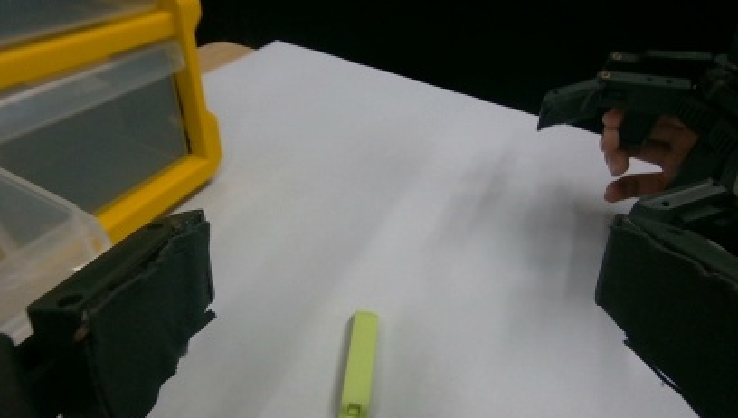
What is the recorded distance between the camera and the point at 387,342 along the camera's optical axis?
8.36 inches

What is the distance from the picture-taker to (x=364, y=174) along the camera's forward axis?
32.2 centimetres

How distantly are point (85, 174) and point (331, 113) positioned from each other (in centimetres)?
23.1

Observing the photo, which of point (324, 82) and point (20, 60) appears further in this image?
point (324, 82)

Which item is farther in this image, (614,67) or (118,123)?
(614,67)

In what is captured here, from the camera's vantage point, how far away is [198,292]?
0.09 meters

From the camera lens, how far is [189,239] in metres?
0.08

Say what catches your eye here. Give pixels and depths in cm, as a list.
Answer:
- bar (360, 368): 18.9 cm

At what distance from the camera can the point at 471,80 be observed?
55.6 cm

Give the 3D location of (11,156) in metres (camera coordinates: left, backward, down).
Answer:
(0.154, -0.166, -0.023)

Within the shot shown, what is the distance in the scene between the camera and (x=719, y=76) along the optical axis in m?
0.22

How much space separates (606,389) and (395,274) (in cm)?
13.0

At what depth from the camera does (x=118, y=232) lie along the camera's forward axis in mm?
223

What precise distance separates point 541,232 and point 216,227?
23.4 centimetres

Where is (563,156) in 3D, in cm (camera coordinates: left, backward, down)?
(-18.9, -38.2, -5.1)

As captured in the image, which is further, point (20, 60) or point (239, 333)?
point (239, 333)

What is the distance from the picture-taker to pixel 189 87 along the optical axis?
0.24 meters

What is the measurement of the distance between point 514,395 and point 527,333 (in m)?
0.04
